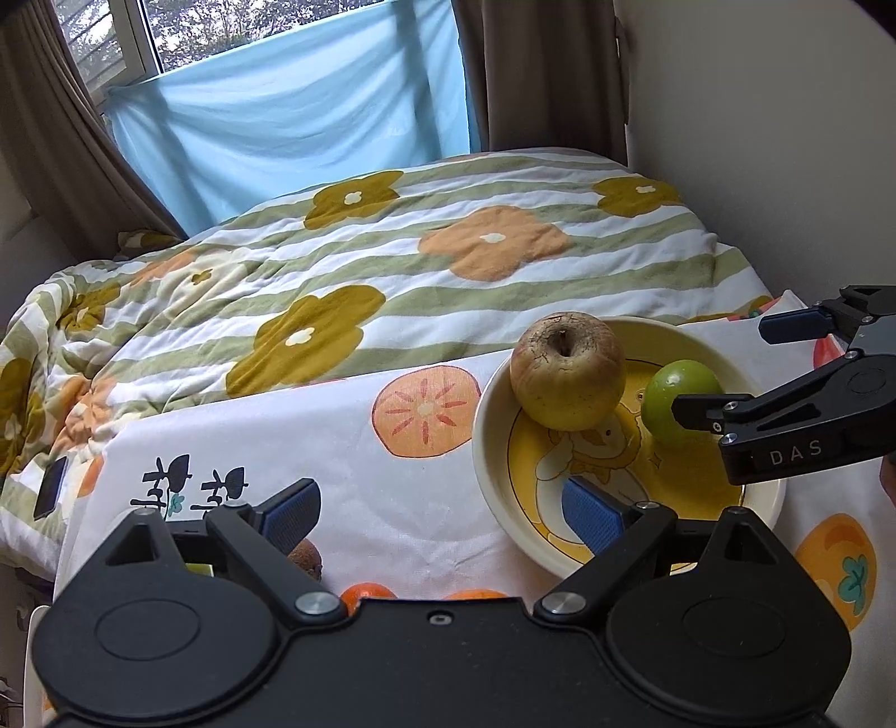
How wide must the gripper open to fit around the apple near (567, 362)? -> 6.8 cm
Estimate the distance from the camera to the apple near (567, 362). -> 22.5 cm
The floral striped quilt near (430, 264) — depth? -> 75.0 cm
